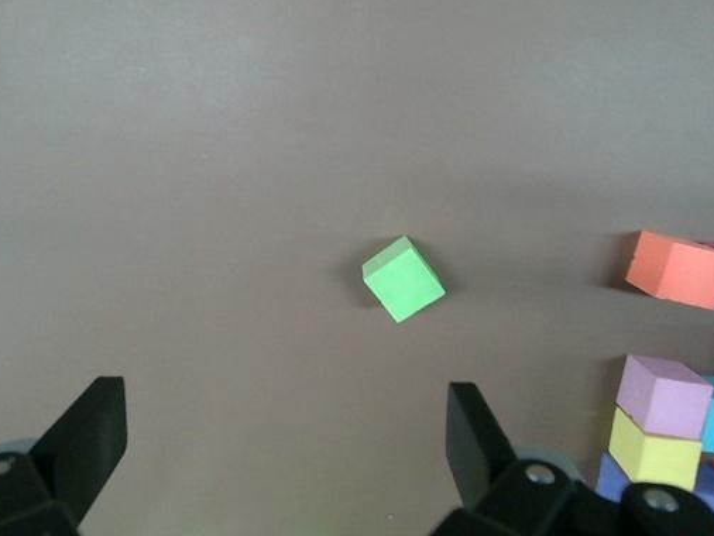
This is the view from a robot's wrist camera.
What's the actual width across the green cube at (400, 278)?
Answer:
about 2.4 inches
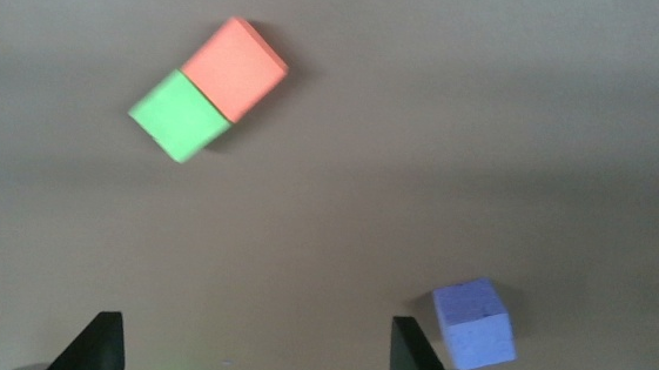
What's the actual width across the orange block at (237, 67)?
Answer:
about 2.5 inches
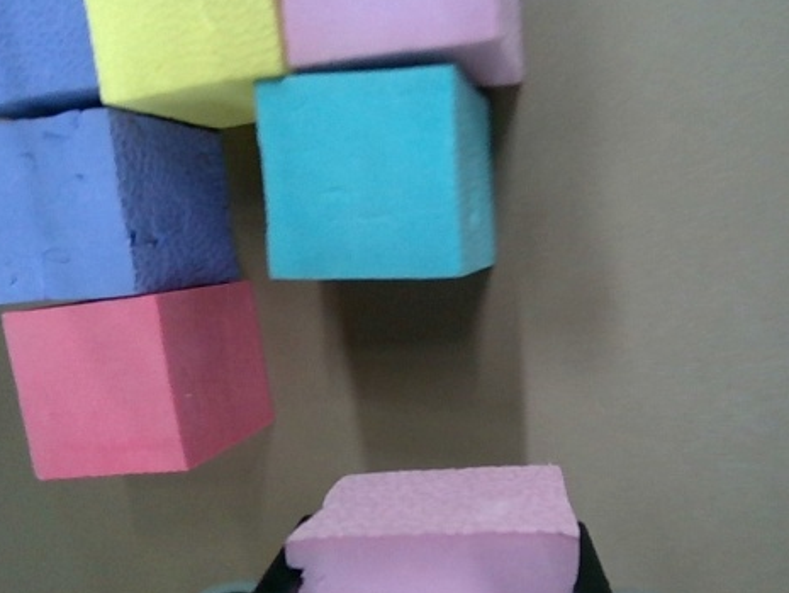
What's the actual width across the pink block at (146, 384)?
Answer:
about 2.2 inches
